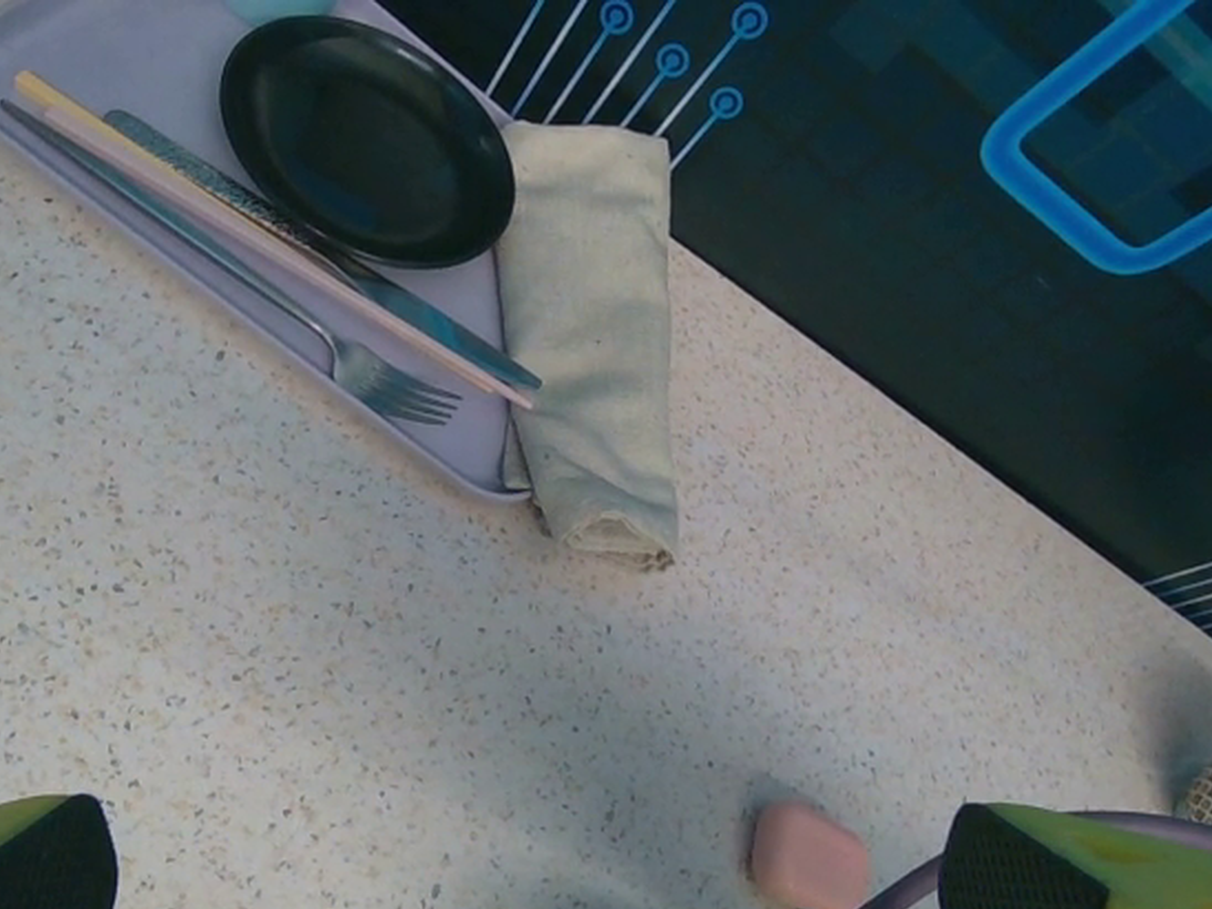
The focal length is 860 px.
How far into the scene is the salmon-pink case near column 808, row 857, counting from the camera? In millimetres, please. The salmon-pink case near column 808, row 857 sits about 387 mm away.
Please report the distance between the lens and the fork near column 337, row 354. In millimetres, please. About 379 mm.
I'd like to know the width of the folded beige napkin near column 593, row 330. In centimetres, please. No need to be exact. Around 9 cm, I'd say.
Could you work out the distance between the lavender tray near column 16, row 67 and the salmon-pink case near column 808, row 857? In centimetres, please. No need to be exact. Somewhere around 49 cm.
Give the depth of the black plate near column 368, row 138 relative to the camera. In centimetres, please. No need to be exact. The black plate near column 368, row 138 sits about 43 cm away.
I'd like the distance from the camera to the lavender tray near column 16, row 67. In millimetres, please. I'd say 362 mm.
